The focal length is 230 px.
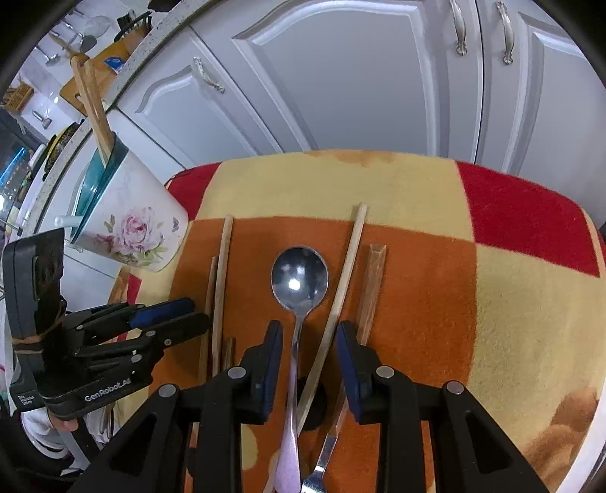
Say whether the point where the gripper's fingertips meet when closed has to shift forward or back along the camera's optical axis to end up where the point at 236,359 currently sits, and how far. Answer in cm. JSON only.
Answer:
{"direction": "forward", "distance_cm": 2.6}

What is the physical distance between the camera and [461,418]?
0.048m

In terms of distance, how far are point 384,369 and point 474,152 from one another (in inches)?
18.09

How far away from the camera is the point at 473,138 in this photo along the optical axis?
0.959 feet

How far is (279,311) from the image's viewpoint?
0.156m

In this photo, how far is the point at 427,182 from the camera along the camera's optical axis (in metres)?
0.145

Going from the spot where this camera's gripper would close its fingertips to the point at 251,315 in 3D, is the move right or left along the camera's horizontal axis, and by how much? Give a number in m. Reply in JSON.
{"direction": "left", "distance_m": 0.040}

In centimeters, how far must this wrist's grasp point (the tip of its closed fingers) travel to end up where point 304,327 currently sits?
1.6

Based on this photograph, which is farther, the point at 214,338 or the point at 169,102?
the point at 169,102

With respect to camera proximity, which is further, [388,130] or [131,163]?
[388,130]

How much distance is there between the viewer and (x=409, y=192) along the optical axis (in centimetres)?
14.8

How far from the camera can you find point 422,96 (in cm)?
26.8

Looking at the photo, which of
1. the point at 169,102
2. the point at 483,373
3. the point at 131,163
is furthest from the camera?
the point at 169,102

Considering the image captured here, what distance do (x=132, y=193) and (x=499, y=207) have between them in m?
0.301

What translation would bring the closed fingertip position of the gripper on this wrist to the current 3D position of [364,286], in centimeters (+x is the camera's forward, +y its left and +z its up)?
(0.9, -3.5, 2.6)

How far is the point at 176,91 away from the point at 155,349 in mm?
582

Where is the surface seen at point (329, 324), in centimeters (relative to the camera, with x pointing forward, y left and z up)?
(13.6, -1.4, -3.3)

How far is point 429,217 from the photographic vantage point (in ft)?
0.447

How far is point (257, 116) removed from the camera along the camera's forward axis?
1.422 feet

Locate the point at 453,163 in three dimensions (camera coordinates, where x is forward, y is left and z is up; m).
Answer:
(0.140, -0.114, 0.082)

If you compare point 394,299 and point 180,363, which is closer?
point 394,299

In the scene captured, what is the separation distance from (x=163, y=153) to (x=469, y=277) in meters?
0.908

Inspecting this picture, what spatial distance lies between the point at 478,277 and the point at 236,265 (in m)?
0.177

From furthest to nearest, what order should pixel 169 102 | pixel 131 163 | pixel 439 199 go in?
pixel 169 102 > pixel 131 163 > pixel 439 199

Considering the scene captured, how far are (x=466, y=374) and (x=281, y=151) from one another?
1.933 ft

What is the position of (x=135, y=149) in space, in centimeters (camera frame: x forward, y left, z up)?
(54.4, 56.5, 39.8)

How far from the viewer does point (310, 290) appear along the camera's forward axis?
144 millimetres
